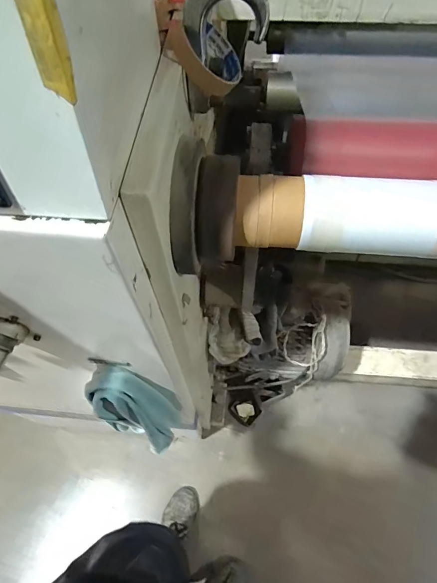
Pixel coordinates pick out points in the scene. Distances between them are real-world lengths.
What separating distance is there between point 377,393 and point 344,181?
3.739ft

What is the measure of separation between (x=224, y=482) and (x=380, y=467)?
56.8 centimetres

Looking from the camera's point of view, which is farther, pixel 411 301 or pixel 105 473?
pixel 411 301

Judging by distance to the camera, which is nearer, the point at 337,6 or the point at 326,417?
the point at 337,6

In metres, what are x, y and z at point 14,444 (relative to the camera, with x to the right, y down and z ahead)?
(-0.697, 0.523, 1.256)

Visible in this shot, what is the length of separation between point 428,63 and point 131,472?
1482 millimetres

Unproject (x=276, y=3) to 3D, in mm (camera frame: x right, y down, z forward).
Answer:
(85, -424, 541)

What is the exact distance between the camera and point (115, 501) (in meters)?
1.279

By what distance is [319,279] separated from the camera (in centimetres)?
134.9

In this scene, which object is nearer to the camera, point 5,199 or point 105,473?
point 5,199

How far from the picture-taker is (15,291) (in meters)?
0.413

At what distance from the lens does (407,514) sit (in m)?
1.264

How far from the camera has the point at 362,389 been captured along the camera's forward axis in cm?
134.2

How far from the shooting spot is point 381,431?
1.329m

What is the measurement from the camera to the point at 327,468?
1342 mm

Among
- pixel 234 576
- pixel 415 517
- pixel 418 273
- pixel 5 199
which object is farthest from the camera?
pixel 418 273

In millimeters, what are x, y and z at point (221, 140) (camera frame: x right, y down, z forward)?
(7, -325, 787)

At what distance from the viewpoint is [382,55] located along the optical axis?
86.1cm

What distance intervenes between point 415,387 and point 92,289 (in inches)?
48.38

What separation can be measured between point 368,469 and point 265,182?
1295 mm

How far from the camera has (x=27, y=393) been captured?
1172 mm

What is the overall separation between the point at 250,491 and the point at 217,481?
17.1 cm

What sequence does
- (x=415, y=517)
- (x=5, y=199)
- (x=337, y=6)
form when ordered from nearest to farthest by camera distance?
(x=5, y=199) < (x=337, y=6) < (x=415, y=517)
